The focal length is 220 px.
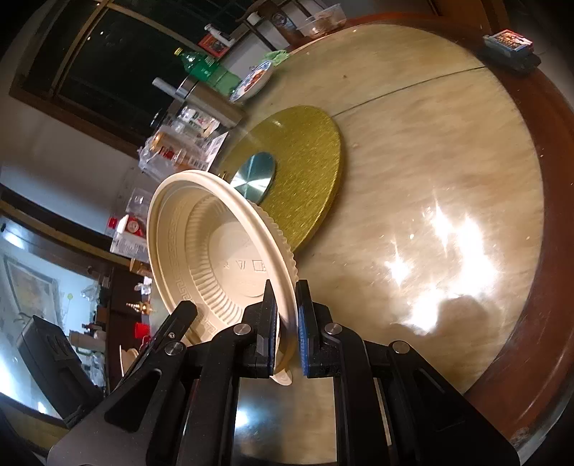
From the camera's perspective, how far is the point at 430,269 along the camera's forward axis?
0.155m

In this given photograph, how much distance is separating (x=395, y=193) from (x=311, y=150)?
0.423ft

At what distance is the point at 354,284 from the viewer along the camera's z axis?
20.0 cm

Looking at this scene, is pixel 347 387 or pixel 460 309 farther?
pixel 460 309

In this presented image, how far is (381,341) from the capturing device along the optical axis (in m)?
0.161

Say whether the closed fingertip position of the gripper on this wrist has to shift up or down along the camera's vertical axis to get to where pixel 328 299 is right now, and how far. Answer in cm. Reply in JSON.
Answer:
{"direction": "down", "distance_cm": 2.9}

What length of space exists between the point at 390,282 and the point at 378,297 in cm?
1.7

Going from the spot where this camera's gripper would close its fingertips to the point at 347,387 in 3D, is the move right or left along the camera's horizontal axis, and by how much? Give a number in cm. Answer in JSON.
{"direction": "right", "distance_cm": 1.7}

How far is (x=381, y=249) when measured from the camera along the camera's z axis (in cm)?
19.3

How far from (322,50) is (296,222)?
50.2cm

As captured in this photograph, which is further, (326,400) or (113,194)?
(113,194)

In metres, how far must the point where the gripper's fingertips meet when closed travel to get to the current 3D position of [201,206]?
0.091

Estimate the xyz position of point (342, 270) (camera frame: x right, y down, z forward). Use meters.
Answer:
(0.058, 0.037, 0.214)

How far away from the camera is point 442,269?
5.80 inches

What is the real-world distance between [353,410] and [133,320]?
61.77 inches

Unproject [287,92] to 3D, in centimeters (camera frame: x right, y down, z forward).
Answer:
(0.8, -32.7, 43.4)

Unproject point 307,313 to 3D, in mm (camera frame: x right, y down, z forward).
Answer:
(10, 33, 88)

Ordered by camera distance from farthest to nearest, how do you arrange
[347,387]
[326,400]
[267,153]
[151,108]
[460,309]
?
[151,108] → [267,153] → [326,400] → [460,309] → [347,387]

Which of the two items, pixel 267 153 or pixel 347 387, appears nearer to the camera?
pixel 347 387

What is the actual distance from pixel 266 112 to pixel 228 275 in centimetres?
43.2

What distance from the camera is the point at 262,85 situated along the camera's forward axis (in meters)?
0.496

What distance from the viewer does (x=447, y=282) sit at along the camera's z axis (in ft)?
0.460

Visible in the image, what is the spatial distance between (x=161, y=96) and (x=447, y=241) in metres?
1.785

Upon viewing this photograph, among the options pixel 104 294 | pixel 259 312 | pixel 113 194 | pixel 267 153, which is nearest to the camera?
pixel 259 312

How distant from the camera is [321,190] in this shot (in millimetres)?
243

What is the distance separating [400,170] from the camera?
0.665 feet

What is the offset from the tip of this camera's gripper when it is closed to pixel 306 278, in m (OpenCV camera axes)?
(0.024, 0.012, 0.110)
